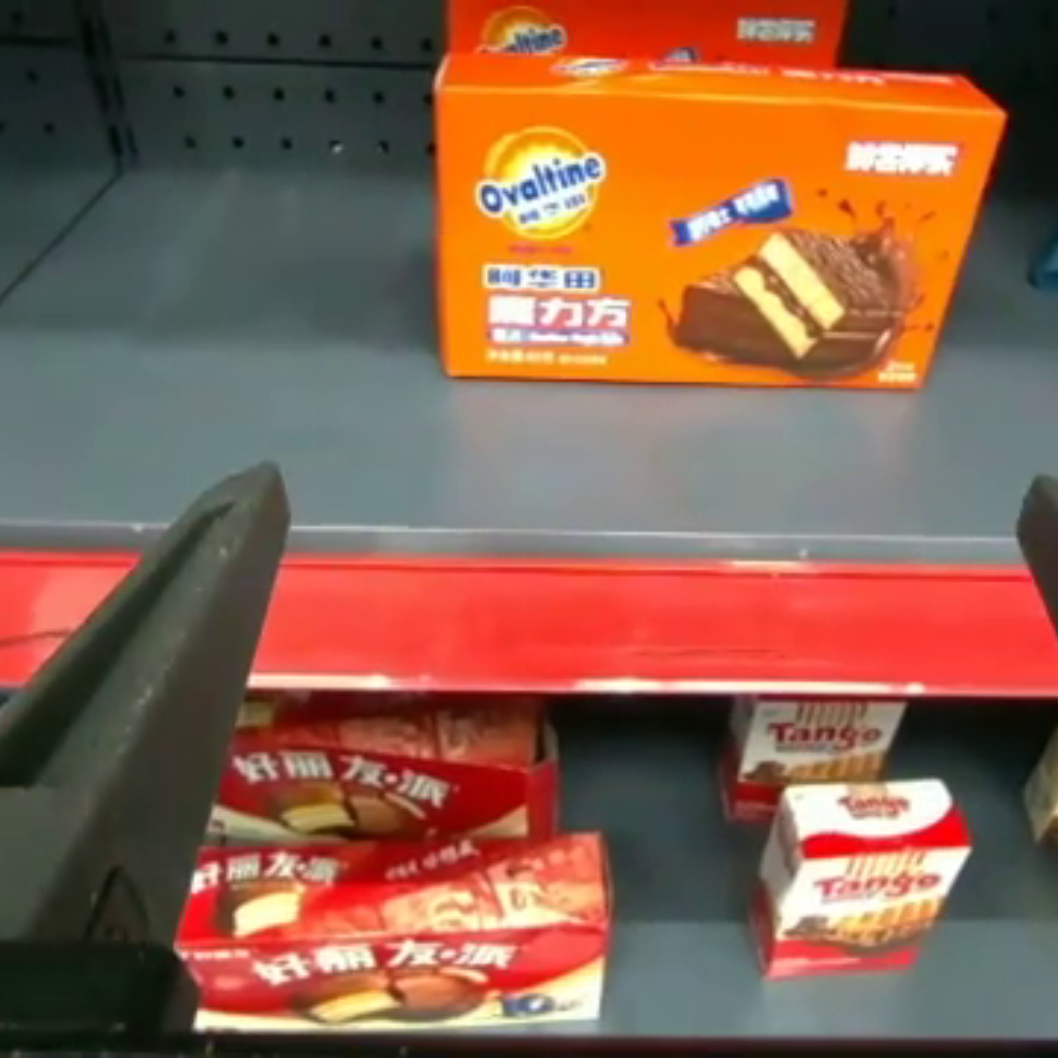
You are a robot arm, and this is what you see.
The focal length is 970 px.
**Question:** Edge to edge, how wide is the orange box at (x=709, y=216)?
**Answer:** 0.106m

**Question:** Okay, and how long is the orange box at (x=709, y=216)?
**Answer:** 0.180m

